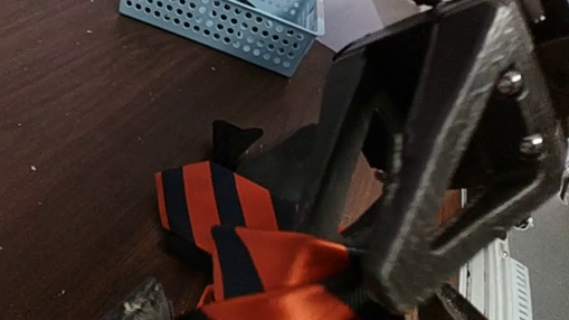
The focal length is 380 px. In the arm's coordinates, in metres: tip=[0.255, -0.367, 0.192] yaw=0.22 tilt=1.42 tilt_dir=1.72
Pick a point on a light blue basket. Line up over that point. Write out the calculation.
Light blue basket: at (272, 34)
Going straight down, the gripper lands at: (294, 298)
Error right in the image: about 0.011 m (measured in the arm's xy plane; from this camera angle, the point appears left of the landing spot)
Error up in the image: about 0.410 m
Image right, in the arm's axes = (cos(yaw), sin(yaw)) = (cos(0.22), sin(0.22)) = (0.976, 0.218)
Image up, in the arm's axes = (-sin(yaw), cos(yaw)) = (-0.218, 0.976)
Move = error right * image right + error up * image up = 0.011 * (0.976, 0.218) + 0.410 * (-0.218, 0.976) = (-0.079, 0.403) m
Goal = tip + move = (0.255, -0.367) + (-0.079, 0.403) = (0.176, 0.036) m
Distance to move = sqrt((-0.079)^2 + 0.403^2) = 0.411 m
Lined up before moving (within 0.02 m)? 0.411 >= 0.02, so no
